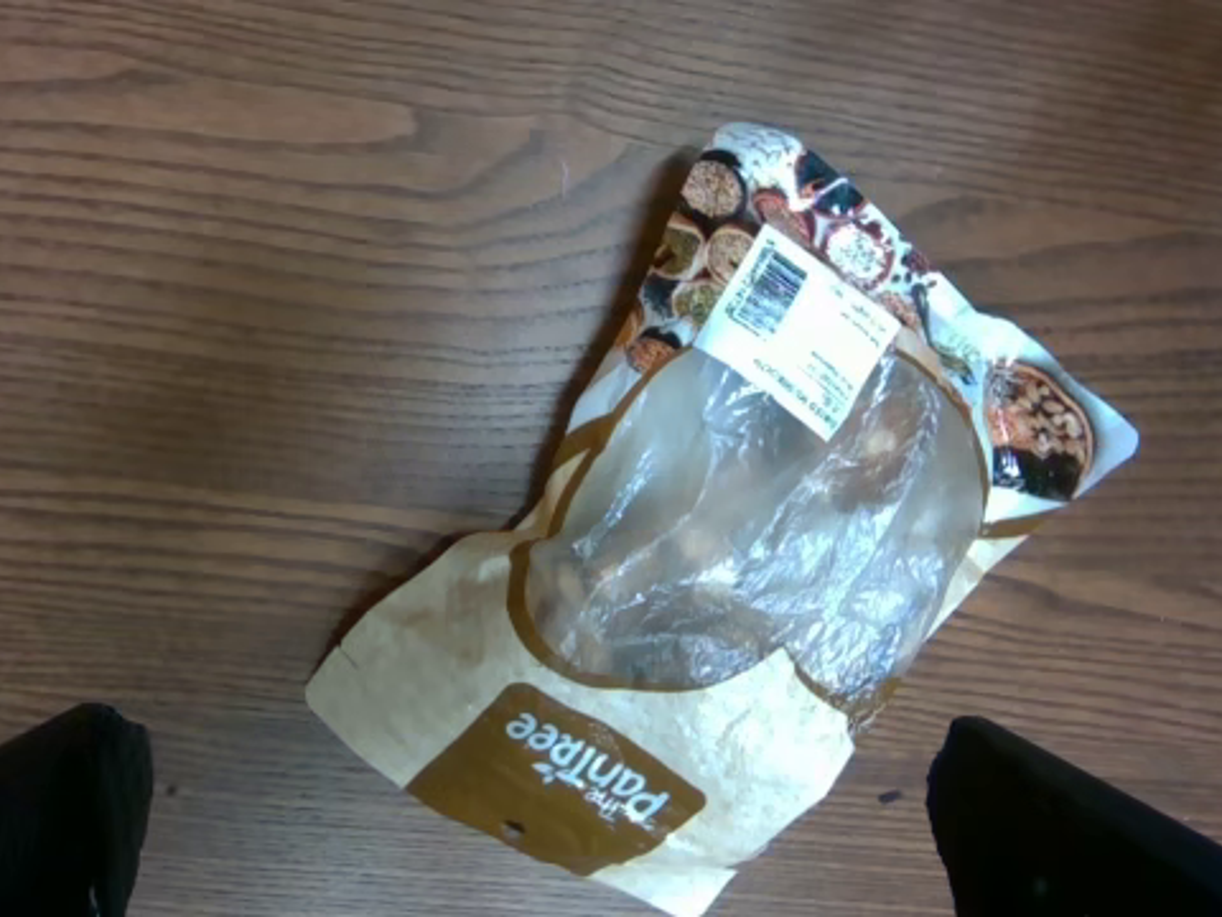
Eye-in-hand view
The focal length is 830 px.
Is the bag at (x=612, y=686) positioned on the right or on the left of the white label at (x=798, y=332), as seen in the image?
=> left
Which way in the image, up or down, should the robot move the bag at (x=612, y=686) to put it at the white label at (x=798, y=332)?
=> up
With the gripper camera view in mind, would the white label at (x=798, y=332) be wider than 0.03 meters?
=> Yes.
